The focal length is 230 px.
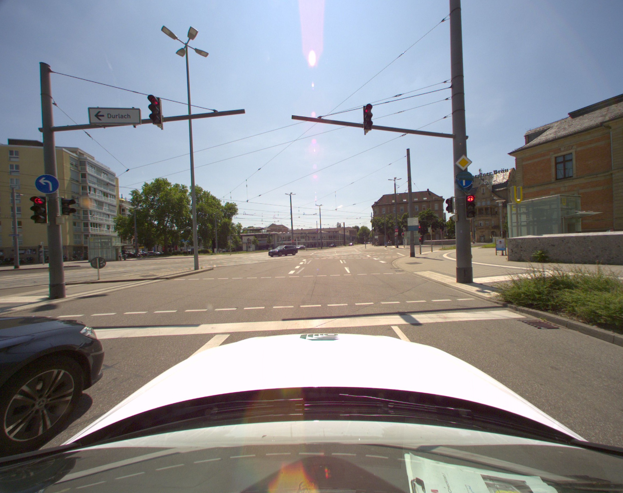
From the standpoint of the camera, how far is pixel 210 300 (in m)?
6.75

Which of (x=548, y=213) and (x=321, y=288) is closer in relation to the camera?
(x=321, y=288)

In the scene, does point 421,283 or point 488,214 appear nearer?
point 421,283

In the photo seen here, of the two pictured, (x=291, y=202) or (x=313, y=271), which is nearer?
(x=313, y=271)

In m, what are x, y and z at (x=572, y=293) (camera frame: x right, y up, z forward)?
(4.90, -0.91, 4.45)

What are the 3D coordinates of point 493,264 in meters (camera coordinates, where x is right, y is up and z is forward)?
(9.58, -1.04, 12.58)

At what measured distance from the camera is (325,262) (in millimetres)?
19944

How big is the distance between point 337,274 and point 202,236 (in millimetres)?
62856

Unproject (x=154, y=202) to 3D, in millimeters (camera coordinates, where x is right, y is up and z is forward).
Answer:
(-42146, 10889, 60727)

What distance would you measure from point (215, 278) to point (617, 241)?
17.9m

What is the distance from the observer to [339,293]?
287 inches

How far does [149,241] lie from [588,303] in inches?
2566

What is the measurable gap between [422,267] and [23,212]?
234 feet

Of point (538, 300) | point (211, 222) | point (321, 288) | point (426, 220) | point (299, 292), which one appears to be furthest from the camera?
point (426, 220)

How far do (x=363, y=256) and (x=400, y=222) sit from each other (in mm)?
58762

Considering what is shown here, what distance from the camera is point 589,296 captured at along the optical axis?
13.5 ft

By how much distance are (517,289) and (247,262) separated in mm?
19910

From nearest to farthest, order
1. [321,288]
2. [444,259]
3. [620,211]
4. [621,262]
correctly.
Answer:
[321,288] → [621,262] → [444,259] → [620,211]

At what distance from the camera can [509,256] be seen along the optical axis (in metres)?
13.7

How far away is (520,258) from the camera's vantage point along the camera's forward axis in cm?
1319

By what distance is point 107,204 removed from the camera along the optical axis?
59311 millimetres

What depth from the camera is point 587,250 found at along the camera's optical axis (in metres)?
10.7

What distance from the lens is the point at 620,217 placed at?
786 inches
